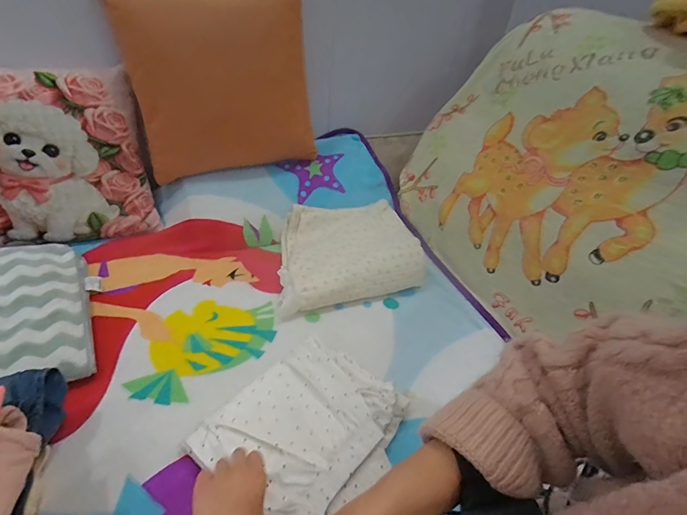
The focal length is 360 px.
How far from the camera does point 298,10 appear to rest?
750mm

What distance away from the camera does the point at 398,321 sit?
761 millimetres

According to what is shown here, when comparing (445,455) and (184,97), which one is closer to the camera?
(445,455)

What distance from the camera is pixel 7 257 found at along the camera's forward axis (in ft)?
2.205

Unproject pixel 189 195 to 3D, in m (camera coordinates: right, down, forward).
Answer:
(-0.352, -0.142, 0.832)

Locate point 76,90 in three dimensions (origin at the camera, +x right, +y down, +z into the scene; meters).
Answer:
(-0.517, -0.324, 0.704)

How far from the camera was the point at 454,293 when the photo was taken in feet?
2.725

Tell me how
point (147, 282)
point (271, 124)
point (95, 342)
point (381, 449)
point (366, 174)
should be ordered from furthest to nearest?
1. point (366, 174)
2. point (271, 124)
3. point (147, 282)
4. point (95, 342)
5. point (381, 449)

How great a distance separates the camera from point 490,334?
739 mm

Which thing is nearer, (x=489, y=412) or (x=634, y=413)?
(x=634, y=413)

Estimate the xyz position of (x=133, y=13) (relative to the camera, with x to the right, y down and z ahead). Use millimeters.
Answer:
(-388, -451, 672)

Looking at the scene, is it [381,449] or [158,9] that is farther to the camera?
[158,9]

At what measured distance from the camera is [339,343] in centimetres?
66.2

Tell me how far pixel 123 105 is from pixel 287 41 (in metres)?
0.374

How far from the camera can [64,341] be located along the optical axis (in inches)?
22.91

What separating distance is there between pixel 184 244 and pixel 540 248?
0.752 m

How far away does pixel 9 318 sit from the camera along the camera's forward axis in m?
0.589

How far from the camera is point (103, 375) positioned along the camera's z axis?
590 millimetres

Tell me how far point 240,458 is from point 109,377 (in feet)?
1.033

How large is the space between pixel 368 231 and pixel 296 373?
411 millimetres

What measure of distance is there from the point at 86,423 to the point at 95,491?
0.318 feet

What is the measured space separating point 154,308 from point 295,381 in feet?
1.077

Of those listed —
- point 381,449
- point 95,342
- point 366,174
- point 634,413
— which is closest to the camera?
point 634,413
